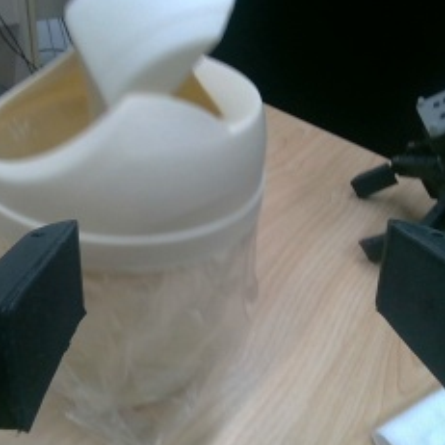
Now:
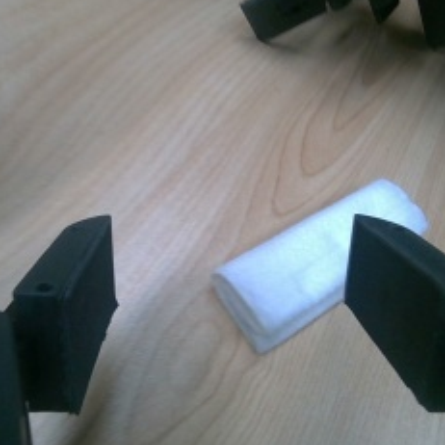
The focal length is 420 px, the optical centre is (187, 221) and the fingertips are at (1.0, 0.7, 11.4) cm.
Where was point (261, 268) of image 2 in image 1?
[403, 431]
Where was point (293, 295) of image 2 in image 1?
out of view
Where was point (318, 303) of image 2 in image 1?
out of view
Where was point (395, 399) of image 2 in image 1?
out of view
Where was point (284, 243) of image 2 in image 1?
[413, 416]
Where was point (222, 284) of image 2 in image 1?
[382, 441]
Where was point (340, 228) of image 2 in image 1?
out of view
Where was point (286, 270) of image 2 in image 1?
[418, 434]
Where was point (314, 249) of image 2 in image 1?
[432, 421]
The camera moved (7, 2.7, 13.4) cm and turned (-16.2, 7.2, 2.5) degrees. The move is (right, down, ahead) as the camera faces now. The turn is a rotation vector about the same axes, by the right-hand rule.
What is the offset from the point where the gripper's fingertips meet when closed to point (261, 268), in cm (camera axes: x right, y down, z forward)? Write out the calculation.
In image 1: (403, 431)
Lens distortion: too large to triangulate
Depth ≈ 13.9 cm
Right of the camera = (x − centre x) × depth ÷ focal length = (261 − 187) × 13.9 ÷ 420 = 2.4 cm
Down from the camera = (y − centre y) × depth ÷ focal length = (268 − 221) × 13.9 ÷ 420 = 1.6 cm
From the fingertips = (right, down, depth) − fingertips = (2.4, 1.6, 13.9) − (1.0, 0.7, 11.4) = (1.4, 0.9, 2.5) cm
Between the fingers? no
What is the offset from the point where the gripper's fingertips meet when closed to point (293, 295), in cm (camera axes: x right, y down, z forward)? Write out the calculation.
In image 1: out of view, so can't triangulate
Depth ≈ 13.7 cm
Right of the camera = (x − centre x) × depth ÷ focal length = (293 − 187) × 13.7 ÷ 420 = 3.5 cm
Down from the camera = (y − centre y) × depth ÷ focal length = (295 − 221) × 13.7 ÷ 420 = 2.4 cm
From the fingertips = (right, down, depth) − fingertips = (3.5, 2.4, 13.7) − (1.0, 0.7, 11.4) = (2.5, 1.7, 2.3) cm
Between the fingers? no
